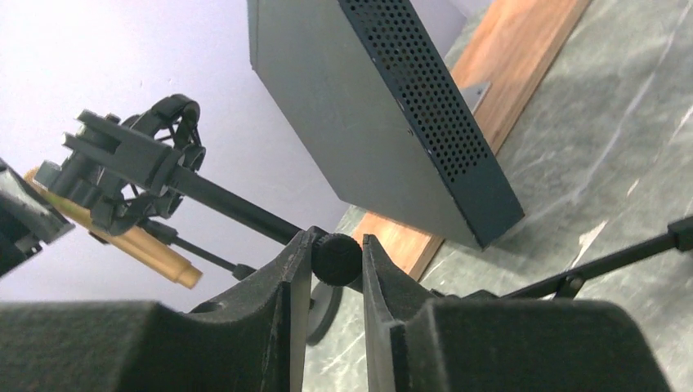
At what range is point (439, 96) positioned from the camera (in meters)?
0.230

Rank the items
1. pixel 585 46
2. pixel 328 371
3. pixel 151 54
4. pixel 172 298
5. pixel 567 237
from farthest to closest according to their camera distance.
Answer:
pixel 172 298, pixel 151 54, pixel 328 371, pixel 585 46, pixel 567 237

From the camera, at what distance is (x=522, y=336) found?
31 mm

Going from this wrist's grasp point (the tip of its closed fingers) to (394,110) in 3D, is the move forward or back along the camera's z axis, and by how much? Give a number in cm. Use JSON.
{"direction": "forward", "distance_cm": 8.4}

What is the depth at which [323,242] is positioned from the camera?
138 millimetres

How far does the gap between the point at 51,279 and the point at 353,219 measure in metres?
0.592

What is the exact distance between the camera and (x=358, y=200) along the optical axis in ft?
1.691

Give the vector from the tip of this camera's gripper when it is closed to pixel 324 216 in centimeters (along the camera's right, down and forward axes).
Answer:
(-5.6, 2.8, 61.2)

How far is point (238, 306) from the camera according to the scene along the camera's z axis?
7.2cm

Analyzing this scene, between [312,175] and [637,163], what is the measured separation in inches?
22.91

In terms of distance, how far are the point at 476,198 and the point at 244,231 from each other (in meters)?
0.597

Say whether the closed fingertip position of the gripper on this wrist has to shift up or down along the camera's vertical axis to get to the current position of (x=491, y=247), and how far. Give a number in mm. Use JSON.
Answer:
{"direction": "down", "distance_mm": 25}

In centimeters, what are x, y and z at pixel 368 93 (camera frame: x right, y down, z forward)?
(1.1, -7.2, 25.2)

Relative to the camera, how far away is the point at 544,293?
0.200 meters

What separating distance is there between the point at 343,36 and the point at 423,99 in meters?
0.067

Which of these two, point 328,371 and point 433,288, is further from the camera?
point 328,371

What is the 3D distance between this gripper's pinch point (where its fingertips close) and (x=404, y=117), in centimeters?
10.9

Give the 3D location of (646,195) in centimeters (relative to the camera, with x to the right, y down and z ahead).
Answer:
(16.8, 0.1, 20.1)

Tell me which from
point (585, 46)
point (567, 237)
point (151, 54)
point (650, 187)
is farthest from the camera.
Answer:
point (151, 54)

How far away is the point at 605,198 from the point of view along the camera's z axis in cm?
22.3

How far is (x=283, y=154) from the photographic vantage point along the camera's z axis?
0.717 meters

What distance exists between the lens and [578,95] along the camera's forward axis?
0.961ft

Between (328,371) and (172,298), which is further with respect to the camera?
(172,298)

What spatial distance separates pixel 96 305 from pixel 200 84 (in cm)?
71.3

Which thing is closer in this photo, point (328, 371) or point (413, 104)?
point (413, 104)

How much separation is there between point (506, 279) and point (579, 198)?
0.076 metres

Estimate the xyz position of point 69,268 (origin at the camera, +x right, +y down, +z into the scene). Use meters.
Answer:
(-0.548, 0.143, 0.679)
